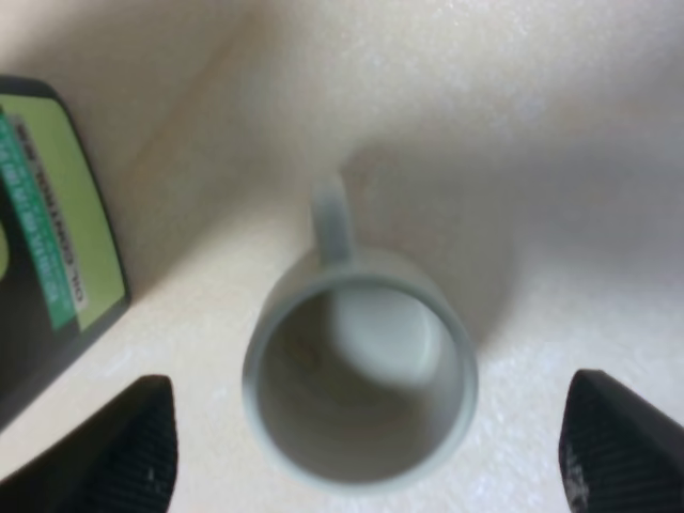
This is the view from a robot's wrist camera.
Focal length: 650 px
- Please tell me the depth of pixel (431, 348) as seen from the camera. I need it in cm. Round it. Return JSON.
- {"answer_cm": 18}
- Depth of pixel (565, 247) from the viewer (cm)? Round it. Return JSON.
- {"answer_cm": 18}
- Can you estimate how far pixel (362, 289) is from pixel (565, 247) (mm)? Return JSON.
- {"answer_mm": 57}
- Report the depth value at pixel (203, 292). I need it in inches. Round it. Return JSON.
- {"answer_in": 7}
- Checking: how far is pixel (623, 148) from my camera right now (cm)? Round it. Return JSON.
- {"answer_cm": 18}
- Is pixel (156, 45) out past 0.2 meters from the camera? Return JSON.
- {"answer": false}
